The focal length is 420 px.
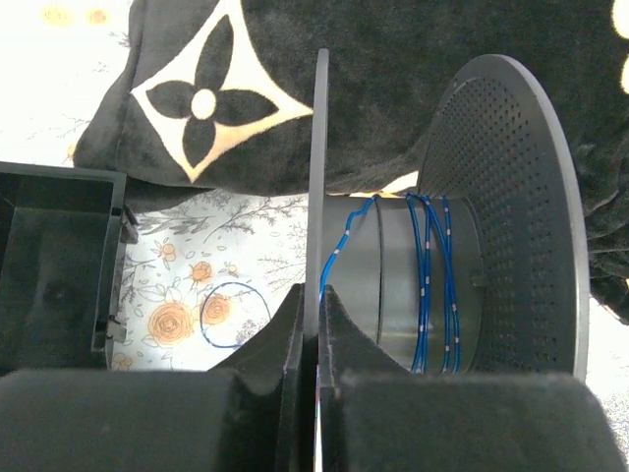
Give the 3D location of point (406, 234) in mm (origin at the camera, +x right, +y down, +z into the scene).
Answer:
(35, -1, 163)

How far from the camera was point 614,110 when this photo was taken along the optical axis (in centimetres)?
34.4

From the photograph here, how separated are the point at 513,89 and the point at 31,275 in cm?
40.3

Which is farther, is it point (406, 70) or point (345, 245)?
point (406, 70)

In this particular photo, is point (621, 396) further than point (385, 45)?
Yes

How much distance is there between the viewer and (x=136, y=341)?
38.0cm

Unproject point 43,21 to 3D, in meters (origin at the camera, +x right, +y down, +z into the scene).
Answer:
(-0.289, -0.229, 0.452)

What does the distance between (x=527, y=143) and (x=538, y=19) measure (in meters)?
0.245

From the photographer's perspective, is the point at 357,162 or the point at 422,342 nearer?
the point at 422,342

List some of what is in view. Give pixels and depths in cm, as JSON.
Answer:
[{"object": "hub", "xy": [364, 285], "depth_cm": 15.5}]

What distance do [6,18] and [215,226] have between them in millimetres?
311

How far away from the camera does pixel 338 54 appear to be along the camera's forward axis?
0.996ft

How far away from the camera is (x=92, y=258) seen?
390 mm

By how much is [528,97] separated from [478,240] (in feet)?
0.170

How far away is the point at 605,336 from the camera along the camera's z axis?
0.499m

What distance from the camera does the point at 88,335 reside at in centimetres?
36.9

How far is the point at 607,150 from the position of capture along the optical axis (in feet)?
1.201

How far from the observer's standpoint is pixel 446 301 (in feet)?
0.497
